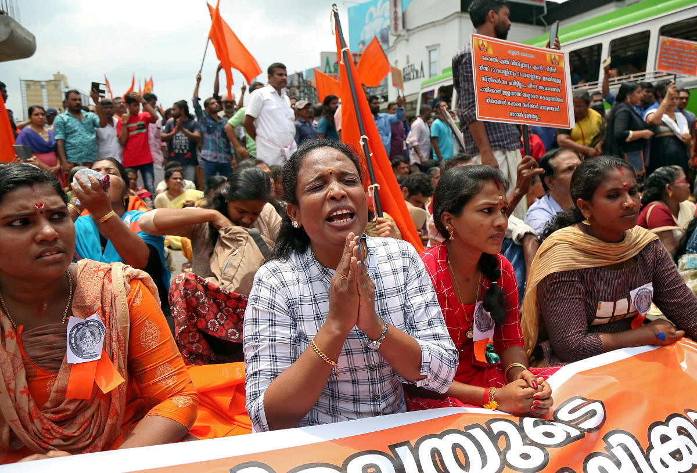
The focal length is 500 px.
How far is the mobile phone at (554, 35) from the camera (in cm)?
404.7
